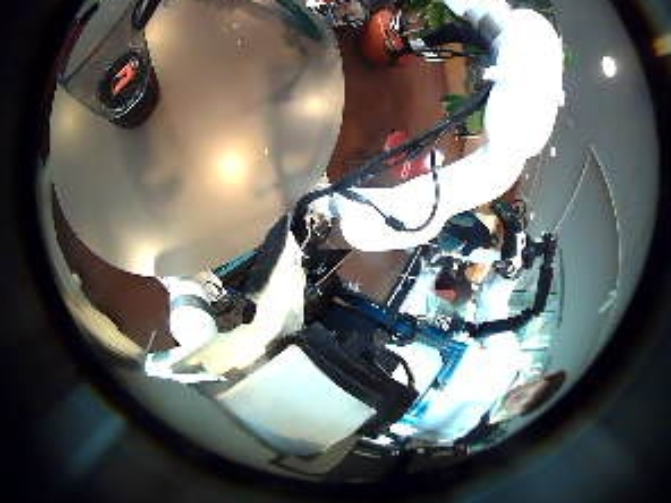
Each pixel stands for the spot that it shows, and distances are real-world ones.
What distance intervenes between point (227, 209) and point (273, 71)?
339mm

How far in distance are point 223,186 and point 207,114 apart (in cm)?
15.1

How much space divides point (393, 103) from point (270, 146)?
2320 millimetres

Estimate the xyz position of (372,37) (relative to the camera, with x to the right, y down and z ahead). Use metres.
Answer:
(0.332, -1.842, 0.670)

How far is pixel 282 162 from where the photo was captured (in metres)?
0.360

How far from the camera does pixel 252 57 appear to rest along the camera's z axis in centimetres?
18.4

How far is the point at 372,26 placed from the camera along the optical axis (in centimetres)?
56.3

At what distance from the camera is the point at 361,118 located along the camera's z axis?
4.500 feet

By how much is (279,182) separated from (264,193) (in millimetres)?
47

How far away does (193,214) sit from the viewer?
28.9cm

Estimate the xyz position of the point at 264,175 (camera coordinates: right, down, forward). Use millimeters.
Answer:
(-166, -157, 348)

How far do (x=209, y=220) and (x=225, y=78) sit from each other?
0.987ft

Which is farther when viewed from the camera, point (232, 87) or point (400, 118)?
point (400, 118)

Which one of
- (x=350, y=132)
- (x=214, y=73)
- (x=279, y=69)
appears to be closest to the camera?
(x=214, y=73)

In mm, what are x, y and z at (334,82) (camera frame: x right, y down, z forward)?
(-12, -478, 332)

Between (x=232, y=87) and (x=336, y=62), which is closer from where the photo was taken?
(x=232, y=87)

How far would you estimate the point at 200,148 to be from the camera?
0.238 metres

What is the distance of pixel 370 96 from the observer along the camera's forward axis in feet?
4.316

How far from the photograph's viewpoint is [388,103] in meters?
1.547

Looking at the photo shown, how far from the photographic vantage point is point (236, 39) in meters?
0.137

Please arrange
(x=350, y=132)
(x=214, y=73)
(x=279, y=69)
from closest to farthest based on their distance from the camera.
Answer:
(x=214, y=73) < (x=279, y=69) < (x=350, y=132)

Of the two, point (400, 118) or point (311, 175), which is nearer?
point (311, 175)

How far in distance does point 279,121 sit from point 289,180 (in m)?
0.147
